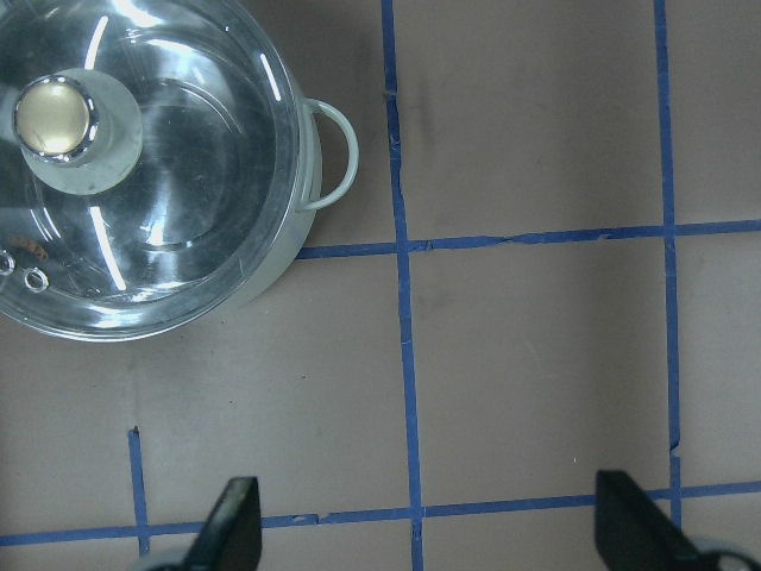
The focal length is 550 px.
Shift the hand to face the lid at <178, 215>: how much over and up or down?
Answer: Slide 6.3 in left and 3.4 in up.
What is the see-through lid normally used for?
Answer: It covers a pot to keep in heat and steam while letting you see the food.
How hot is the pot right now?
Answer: I can't tell the pot's temperature from a photo.
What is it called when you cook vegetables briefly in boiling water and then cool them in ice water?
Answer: Blanching
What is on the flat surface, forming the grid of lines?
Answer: Strips of blue tape
